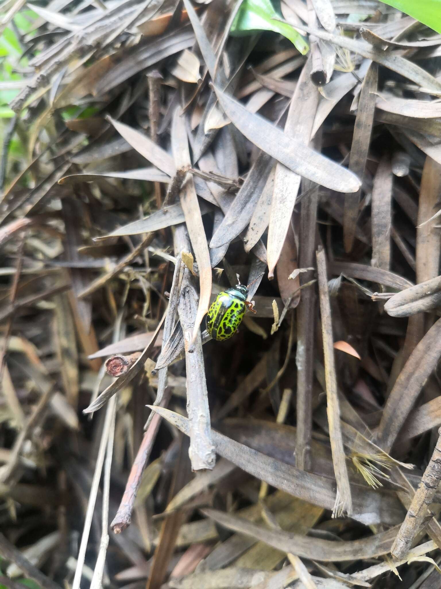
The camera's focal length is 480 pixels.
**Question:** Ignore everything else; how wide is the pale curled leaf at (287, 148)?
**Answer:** Just about 4 mm.

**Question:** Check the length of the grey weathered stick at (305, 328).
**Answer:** close to 57 mm

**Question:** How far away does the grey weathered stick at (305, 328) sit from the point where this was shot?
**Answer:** It's roughly 82 mm from the lens.

